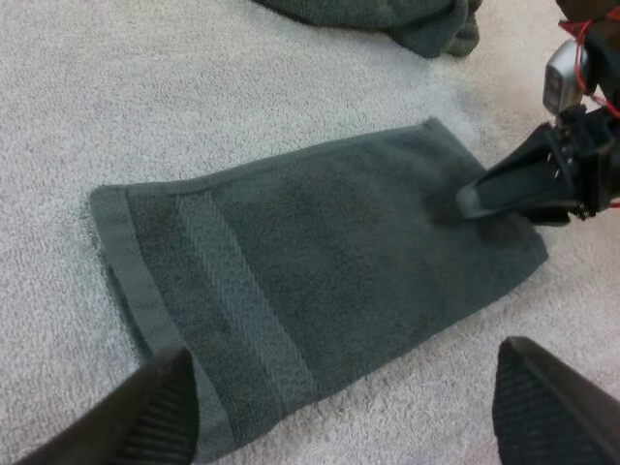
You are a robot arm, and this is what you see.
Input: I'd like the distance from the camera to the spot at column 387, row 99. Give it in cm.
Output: 45.3 cm
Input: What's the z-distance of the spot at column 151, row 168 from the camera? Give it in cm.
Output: 34.1 cm
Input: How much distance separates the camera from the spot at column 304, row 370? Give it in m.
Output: 0.321 m
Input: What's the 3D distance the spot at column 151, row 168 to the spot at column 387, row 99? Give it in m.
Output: 0.198 m
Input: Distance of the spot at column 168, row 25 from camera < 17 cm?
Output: no
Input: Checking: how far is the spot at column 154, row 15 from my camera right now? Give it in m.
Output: 0.385 m
